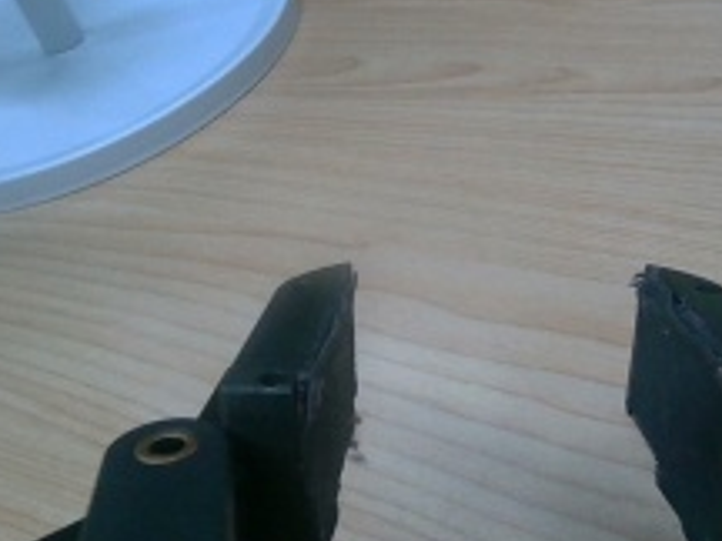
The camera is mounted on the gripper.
Prompt: What is the distance between the camera and the spot at x=493, y=275 (centimetres)?
Response: 19.4 cm

Prompt: closest to cam between the spot at x=680, y=382 and the spot at x=88, y=298?
Response: The spot at x=680, y=382

Prompt: Need to know the nearer one: the spot at x=192, y=288 or the spot at x=569, y=262.
Response: The spot at x=569, y=262

Prompt: What depth does the camera see the spot at x=215, y=275 at (centimetres)?
Response: 22.2 cm

